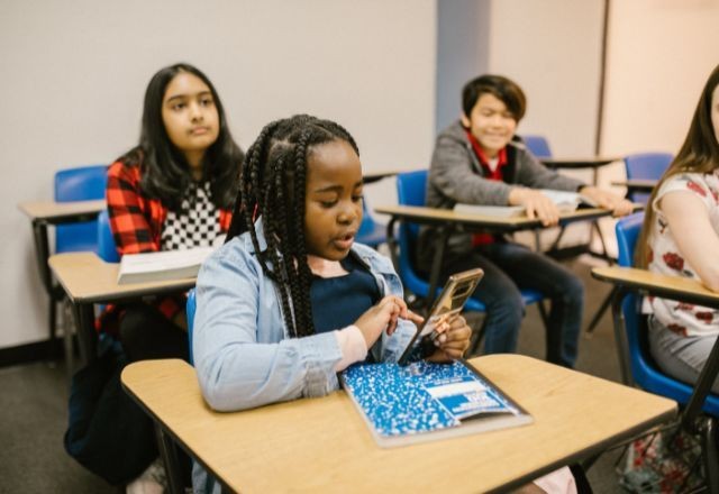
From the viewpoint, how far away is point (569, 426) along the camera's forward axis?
2.85ft

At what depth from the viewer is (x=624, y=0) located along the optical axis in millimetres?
4820

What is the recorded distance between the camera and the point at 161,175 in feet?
6.69

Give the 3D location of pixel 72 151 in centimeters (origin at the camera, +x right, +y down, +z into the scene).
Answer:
(-138, -46, 312)

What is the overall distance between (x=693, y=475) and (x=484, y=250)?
1081 mm

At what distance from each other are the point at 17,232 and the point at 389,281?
2.42m

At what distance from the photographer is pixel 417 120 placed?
4.26 meters

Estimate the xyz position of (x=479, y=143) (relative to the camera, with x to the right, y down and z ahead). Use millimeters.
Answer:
(501, -435, 2721)

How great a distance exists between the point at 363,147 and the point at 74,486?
2578mm

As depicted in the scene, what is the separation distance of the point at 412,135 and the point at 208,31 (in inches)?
58.1

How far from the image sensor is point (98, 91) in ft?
10.3

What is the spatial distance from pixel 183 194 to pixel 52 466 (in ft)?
3.40

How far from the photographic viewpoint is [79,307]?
63.9 inches

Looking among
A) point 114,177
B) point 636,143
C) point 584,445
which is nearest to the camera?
point 584,445

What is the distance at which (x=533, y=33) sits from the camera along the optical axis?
4621 mm

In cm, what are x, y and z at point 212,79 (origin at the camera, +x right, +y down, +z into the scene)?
(-78, -89, 346)

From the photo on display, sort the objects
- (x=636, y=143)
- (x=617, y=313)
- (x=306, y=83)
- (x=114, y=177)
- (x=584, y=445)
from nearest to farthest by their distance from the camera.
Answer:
(x=584, y=445), (x=617, y=313), (x=114, y=177), (x=306, y=83), (x=636, y=143)

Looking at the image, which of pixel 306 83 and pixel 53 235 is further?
pixel 306 83

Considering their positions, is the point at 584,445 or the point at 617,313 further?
the point at 617,313

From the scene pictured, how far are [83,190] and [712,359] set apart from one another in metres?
2.63

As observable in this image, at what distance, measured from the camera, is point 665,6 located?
4484mm

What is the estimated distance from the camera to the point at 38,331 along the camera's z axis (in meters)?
3.17

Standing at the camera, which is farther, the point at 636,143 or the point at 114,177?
the point at 636,143
